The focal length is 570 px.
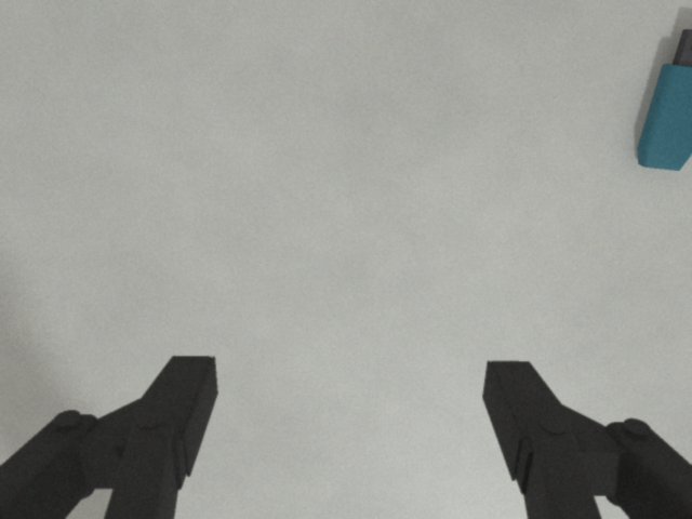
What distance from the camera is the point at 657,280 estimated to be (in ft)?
0.80

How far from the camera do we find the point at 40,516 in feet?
0.30

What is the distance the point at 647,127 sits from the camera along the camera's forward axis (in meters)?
0.21

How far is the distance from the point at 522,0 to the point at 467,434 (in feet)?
0.63

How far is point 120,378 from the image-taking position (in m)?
0.27

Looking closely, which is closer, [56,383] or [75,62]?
[75,62]

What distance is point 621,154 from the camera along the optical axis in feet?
0.73

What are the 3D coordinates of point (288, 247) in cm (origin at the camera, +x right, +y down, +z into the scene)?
(-2.4, -0.5, 24.0)

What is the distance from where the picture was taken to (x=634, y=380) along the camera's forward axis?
0.26 metres

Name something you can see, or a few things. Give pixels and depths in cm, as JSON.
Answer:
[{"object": "plug", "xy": [669, 114], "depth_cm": 20.9}]

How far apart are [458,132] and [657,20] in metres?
0.08

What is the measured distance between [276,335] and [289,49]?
0.12 metres

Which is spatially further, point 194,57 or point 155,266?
point 155,266

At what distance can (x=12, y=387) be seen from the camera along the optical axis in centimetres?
27.0

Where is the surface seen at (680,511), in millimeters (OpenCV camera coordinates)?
(52, 40, 90)

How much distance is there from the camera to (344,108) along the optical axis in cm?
21.7

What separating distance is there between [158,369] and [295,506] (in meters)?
0.10

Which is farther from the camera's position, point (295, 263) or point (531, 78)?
point (295, 263)
